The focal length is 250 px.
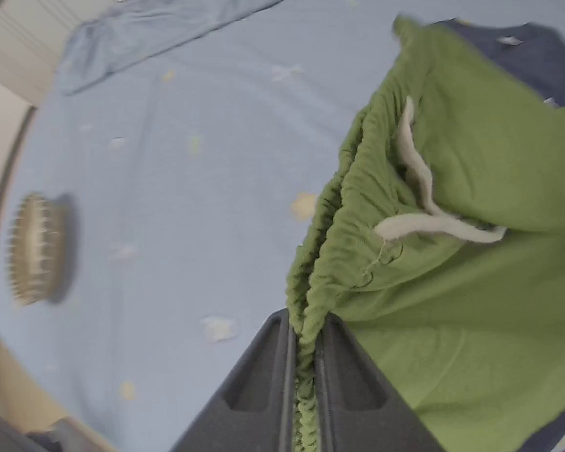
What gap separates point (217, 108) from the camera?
0.405 metres

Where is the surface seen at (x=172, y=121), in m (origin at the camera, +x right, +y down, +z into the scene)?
(-0.215, -0.193, 0.438)

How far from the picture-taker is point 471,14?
0.281 metres

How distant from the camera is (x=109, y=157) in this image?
48.6cm

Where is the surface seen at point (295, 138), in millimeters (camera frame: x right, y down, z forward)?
(17, -122, 342)

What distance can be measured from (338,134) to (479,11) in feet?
1.276

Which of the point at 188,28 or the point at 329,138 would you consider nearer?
the point at 329,138

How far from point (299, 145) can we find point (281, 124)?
0.161 ft

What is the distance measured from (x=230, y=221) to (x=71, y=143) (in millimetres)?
624

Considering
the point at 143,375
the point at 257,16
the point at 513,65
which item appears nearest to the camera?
the point at 513,65

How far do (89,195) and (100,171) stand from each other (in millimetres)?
58

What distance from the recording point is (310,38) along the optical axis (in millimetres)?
377

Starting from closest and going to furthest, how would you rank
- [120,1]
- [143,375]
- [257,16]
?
[143,375]
[257,16]
[120,1]

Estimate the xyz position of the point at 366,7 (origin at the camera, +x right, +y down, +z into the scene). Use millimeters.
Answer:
(157, -415, 356)

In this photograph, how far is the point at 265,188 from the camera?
0.341 m

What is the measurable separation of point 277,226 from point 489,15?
536 millimetres

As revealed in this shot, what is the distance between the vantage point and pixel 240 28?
448 mm

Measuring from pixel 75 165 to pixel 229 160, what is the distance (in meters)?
0.488

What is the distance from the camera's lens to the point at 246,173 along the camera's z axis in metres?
0.356

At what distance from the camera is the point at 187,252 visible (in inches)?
14.31

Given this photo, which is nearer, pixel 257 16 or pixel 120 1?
pixel 257 16

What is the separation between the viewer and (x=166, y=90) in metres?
0.472
